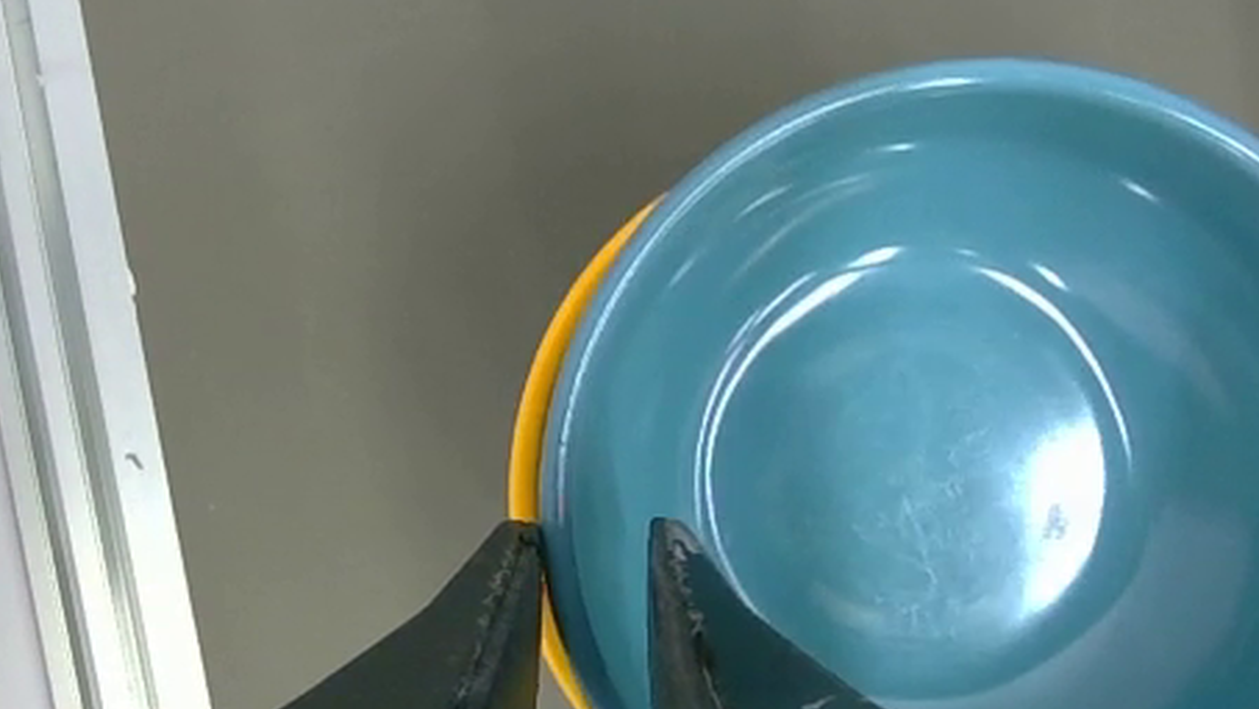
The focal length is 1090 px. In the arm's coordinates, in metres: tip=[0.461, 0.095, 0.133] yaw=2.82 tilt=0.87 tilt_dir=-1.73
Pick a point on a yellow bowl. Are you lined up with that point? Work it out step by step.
Yellow bowl: pixel (560, 657)
Where the gripper would land if lowered vertically: (591, 547)
Error right in the picture: about -0.003 m
Error up in the picture: about -0.014 m
Picture right, in the arm's axes = (cos(yaw), sin(yaw)) = (cos(2.82), sin(2.82)) = (-0.949, 0.316)
Picture up, in the arm's axes = (-sin(yaw), cos(yaw)) = (-0.316, -0.949)
Move = error right * picture right + error up * picture up = -0.003 * (-0.949, 0.316) + (-0.014) * (-0.316, -0.949) = (0.007, 0.012) m
Target = tip + move = (0.461, 0.095) + (0.007, 0.012) = (0.468, 0.107) m
Distance to move = sqrt(0.007^2 + 0.012^2) = 0.014 m
Lined up (within 0.02 m)? 0.014 < 0.02, so yes
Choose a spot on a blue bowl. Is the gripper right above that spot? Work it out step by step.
Blue bowl: pixel (1024, 385)
Where the gripper would land if lowered vertically: (591, 547)
Error right in the picture: about 0.061 m
Error up in the picture: about 0.022 m
Picture right, in the arm's axes = (cos(yaw), sin(yaw)) = (cos(2.82), sin(2.82)) = (-0.949, 0.316)
Picture up, in the arm's axes = (-sin(yaw), cos(yaw)) = (-0.316, -0.949)
Move = error right * picture right + error up * picture up = 0.061 * (-0.949, 0.316) + 0.022 * (-0.316, -0.949) = (-0.065, -0.002) m
Target = tip + move = (0.461, 0.095) + (-0.065, -0.002) = (0.396, 0.093) m
Distance to move = sqrt((-0.065)^2 + (-0.002)^2) = 0.065 m
Lined up (within 0.02 m)? 0.065 >= 0.02, so no
